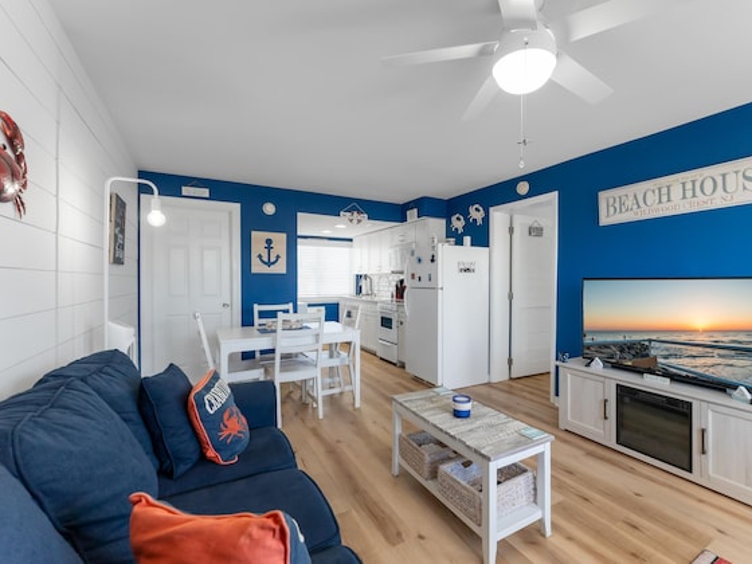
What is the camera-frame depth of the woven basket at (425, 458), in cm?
214.4
